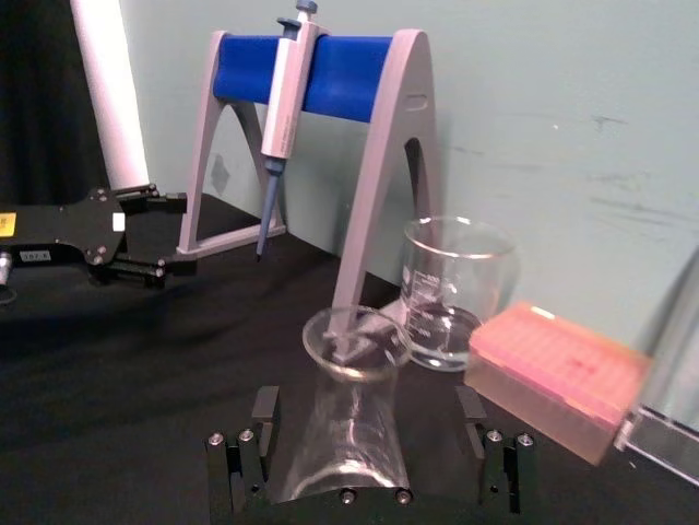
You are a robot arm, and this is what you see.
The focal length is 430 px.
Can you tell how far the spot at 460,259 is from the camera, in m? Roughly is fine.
~0.34 m
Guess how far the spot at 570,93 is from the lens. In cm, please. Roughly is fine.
~34 cm
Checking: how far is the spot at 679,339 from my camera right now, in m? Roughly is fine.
~0.33 m
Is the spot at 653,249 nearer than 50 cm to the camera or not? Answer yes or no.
yes
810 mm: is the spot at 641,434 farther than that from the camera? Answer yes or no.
no
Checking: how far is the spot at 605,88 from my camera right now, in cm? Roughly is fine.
~32 cm
